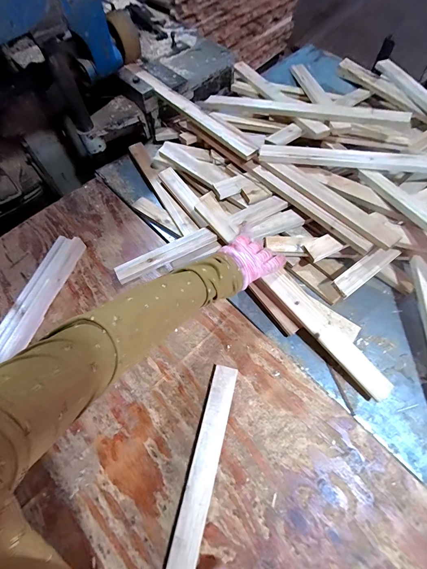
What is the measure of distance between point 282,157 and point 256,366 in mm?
461

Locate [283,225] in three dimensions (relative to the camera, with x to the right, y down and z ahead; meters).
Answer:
(0.151, -0.127, 0.602)

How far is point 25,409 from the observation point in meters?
0.219

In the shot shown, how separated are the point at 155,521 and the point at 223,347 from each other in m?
0.286

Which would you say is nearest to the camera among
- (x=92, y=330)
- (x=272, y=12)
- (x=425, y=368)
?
(x=92, y=330)

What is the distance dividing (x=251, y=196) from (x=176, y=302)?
0.362 m

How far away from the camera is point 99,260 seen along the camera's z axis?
0.642 metres

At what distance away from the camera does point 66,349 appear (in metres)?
0.262

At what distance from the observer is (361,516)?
16.35 inches

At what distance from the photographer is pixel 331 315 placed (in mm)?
554

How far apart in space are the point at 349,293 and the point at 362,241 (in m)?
0.104

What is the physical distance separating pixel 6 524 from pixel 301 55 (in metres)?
1.327

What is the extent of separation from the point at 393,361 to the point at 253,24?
6.155ft

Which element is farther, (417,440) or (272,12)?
(272,12)

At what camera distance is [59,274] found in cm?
59.6

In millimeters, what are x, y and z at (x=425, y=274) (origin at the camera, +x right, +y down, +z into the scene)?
(402, -19, 532)

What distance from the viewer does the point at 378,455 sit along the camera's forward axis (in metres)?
0.449

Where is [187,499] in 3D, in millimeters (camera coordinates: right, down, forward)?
(-40, 325, 424)

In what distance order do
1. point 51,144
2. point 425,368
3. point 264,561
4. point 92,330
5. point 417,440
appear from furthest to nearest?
point 51,144 > point 425,368 > point 417,440 > point 264,561 > point 92,330

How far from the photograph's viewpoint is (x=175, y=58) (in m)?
0.813

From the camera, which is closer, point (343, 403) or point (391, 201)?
point (343, 403)

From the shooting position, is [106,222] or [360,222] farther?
[106,222]

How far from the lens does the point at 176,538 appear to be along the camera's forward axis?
40.4 centimetres
